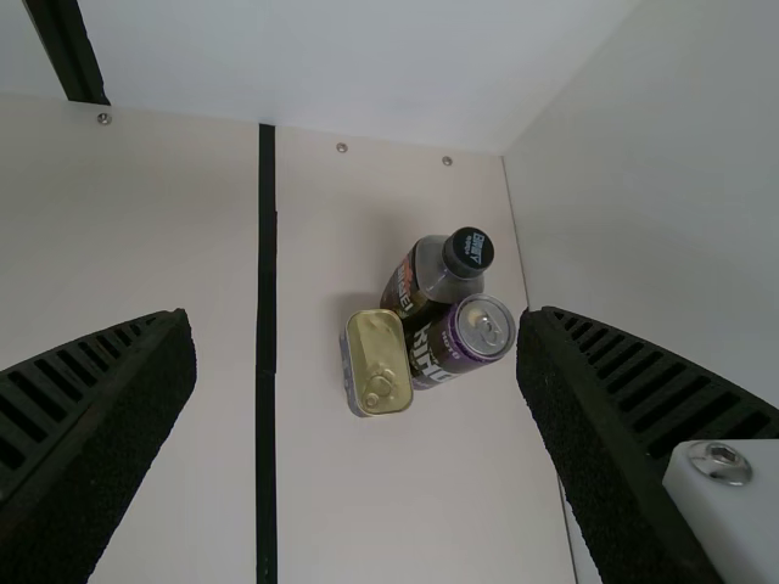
the gold-lidded tin aperture needed - 6.1 cm
physical length of the gold-lidded tin - 9.8 cm
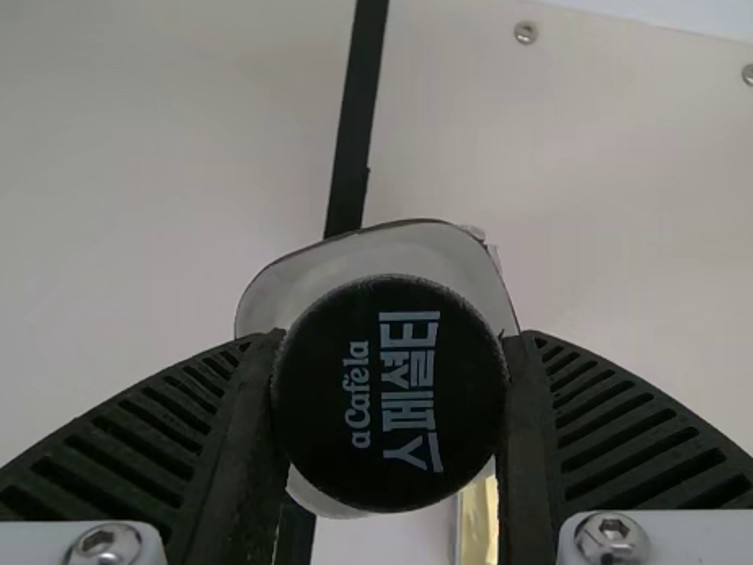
the black cap aperture needed - 3.6 cm
